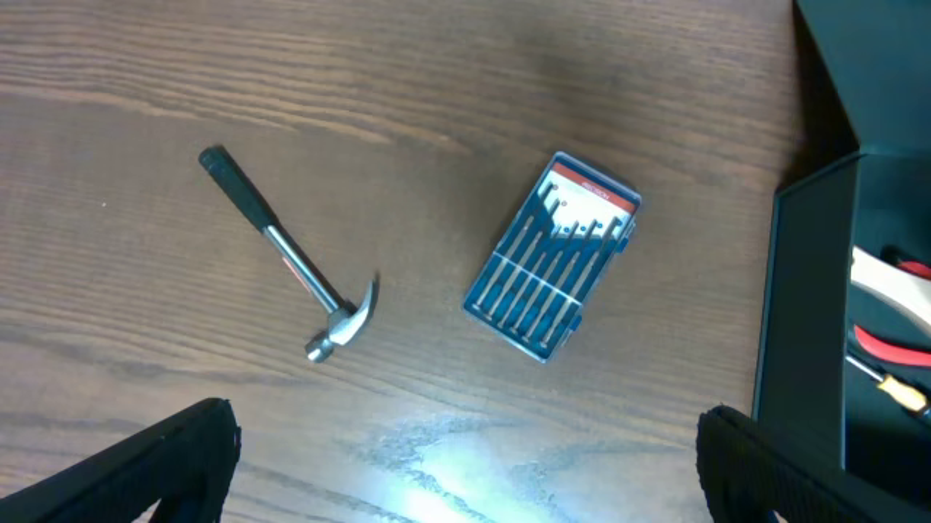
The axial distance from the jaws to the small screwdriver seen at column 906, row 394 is 15.3 cm.
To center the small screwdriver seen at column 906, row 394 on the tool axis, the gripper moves 27.0 cm right and 12.8 cm down.
